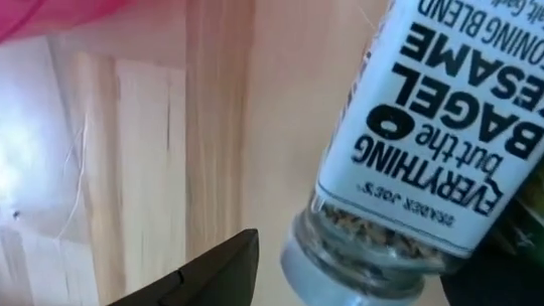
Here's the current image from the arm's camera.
- Could you tell me how far to the left or right the bottle at [481, 70] is from the fingers in centimetres?
- 2.0 cm right, more or less.
- What up/down adjustment of the end effector, in its own frame, centers it on the bottle at [481, 70] in centimetres?
- Approximately 5.5 cm up.
